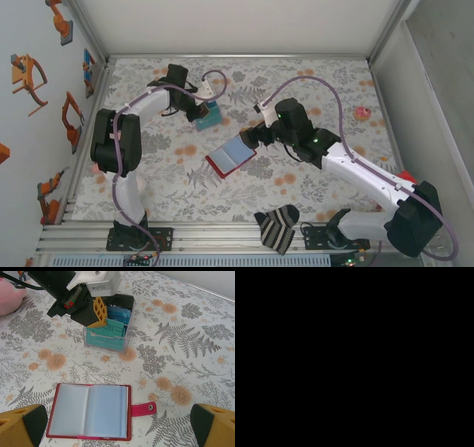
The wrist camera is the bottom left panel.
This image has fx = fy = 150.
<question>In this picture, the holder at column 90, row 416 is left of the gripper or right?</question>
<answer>left</answer>
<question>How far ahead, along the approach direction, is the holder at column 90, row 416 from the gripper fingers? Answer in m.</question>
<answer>0.131</answer>
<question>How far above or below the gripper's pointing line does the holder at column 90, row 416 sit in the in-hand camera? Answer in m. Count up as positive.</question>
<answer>-0.150</answer>
